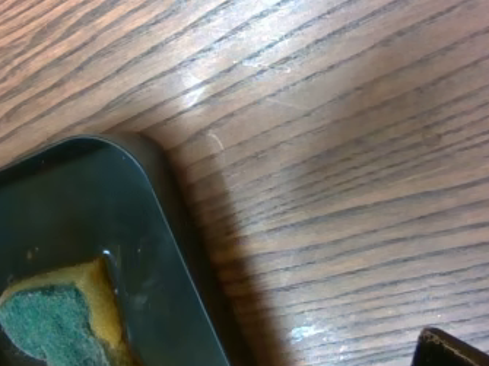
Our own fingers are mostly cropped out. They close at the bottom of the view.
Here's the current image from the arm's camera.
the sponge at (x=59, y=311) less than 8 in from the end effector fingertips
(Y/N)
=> Y
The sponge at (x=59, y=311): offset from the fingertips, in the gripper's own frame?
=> left 2.2 in; down 2.8 in; forward 3.8 in
